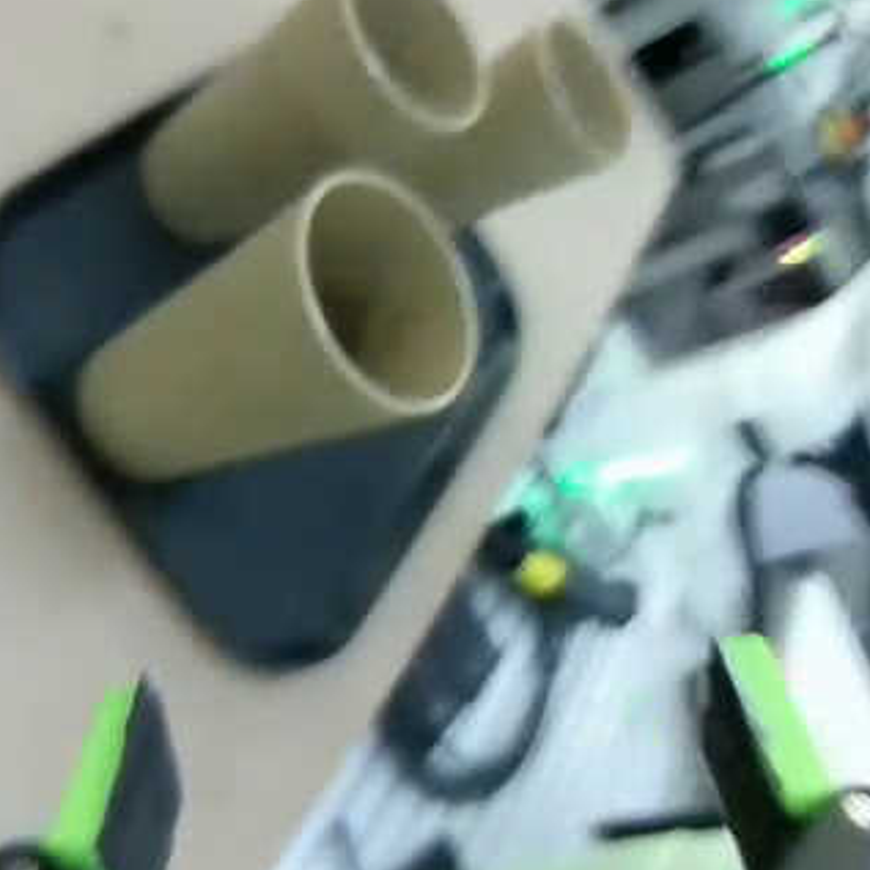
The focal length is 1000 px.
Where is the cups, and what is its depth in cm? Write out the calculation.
Pixel: (286, 336)
Endpoints: (216, 264), (348, 436)
Size in pixels = sqrt((348 - 216)**2 + (436 - 264)**2) = 217 px
Actual size ~ 7.6 cm
Depth = focal length * actual size / size in pixels = 1000 * 7.6 / 217 = 35.0 cm
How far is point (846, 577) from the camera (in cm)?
319.9
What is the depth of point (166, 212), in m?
0.481
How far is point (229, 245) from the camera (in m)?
0.511
